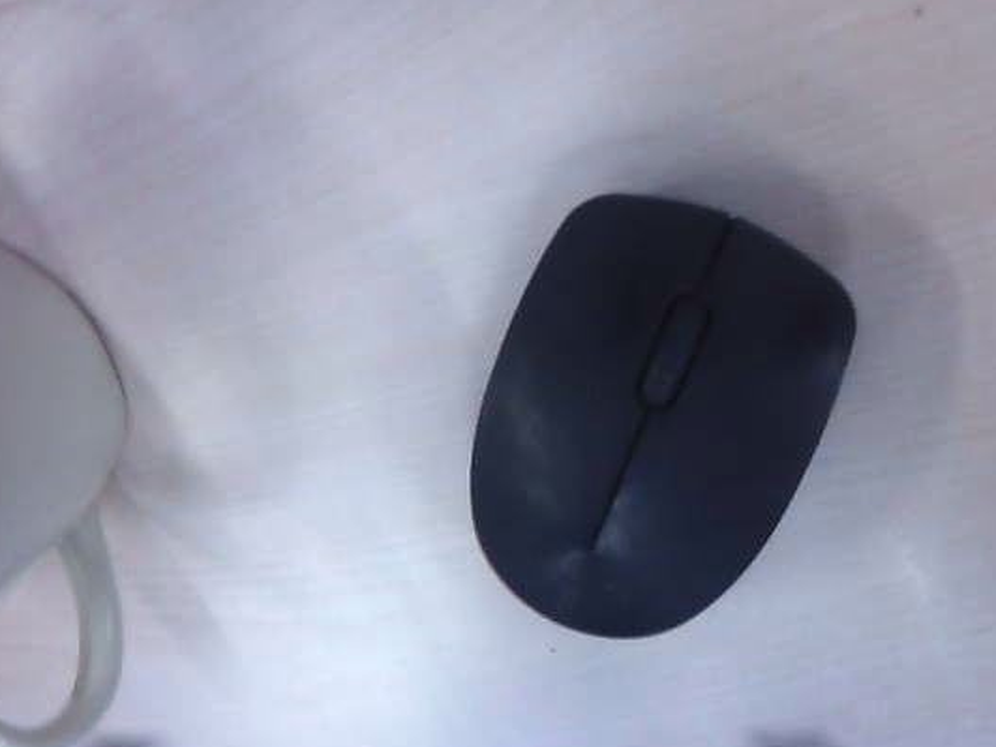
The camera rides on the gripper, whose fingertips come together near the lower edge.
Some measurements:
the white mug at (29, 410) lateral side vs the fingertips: Left
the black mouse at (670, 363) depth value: 15.1 cm
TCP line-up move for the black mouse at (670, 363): Right 3.1 cm, up 1.0 cm
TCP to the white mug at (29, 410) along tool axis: 9.8 cm
